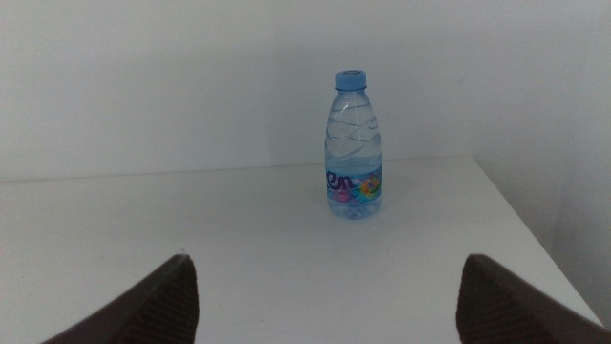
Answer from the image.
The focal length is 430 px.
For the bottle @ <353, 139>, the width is 2.4 inches.
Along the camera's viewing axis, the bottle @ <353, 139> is 18.3 inches out.
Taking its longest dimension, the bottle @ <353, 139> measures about 6.5 inches.
